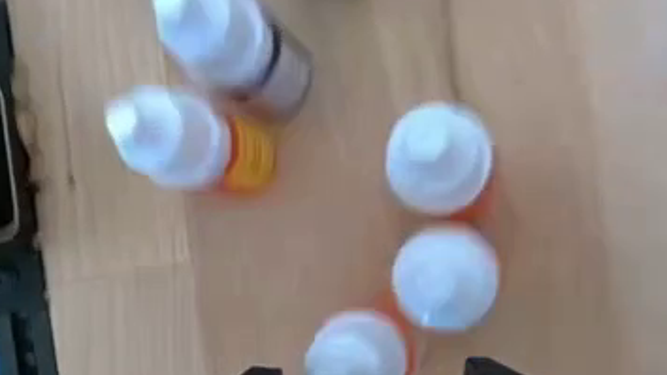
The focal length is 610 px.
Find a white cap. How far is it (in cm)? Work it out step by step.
Position in the image: (447, 262)
Opposite edges: (392, 277), (498, 277)
Size in the image = 498 - 392 = 106 px
Actual size ≈ 1.7 cm
Distance from the camera = focal length × actual size / size in the image = 610 × 1.7 / 106 = 9.8 cm
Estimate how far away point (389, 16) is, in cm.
13.4
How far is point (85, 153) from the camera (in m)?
0.16
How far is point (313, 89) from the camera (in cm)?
13.9
